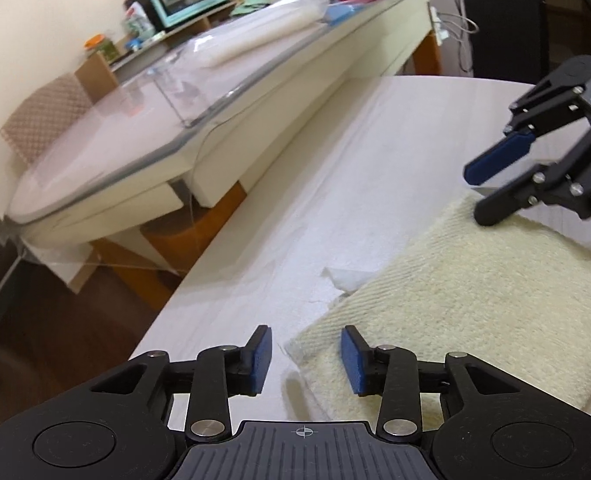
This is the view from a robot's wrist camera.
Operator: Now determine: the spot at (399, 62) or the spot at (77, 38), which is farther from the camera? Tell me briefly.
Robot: The spot at (77, 38), by depth.
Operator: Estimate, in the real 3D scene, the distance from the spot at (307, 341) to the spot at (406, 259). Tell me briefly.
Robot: 7.2 cm
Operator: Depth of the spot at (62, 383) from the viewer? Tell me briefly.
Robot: Looks like 111.2 cm.
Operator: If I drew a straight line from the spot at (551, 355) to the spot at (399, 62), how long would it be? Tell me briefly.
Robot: It comes to 61.7 cm.
